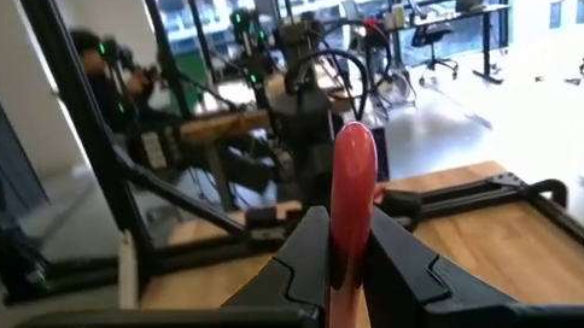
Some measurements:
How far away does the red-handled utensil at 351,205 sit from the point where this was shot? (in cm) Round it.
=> ~8 centimeters
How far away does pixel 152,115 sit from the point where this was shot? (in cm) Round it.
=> ~190 centimeters
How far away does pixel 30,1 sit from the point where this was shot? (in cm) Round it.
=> ~55 centimeters
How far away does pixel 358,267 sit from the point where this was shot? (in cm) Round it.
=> ~9 centimeters
